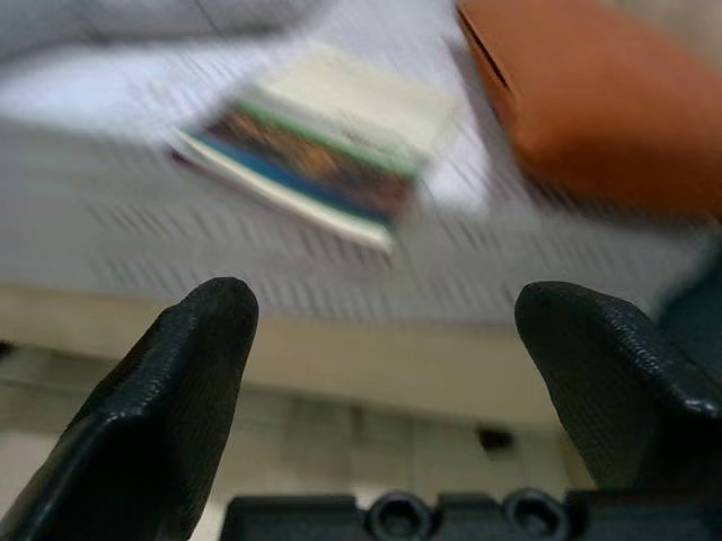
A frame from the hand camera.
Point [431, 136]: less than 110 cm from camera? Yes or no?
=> Yes.
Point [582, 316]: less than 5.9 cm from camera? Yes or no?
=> No.
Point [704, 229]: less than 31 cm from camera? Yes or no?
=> No.
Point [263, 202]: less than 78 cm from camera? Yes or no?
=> Yes.
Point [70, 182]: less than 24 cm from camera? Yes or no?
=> No.
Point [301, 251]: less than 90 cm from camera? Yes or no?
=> Yes.
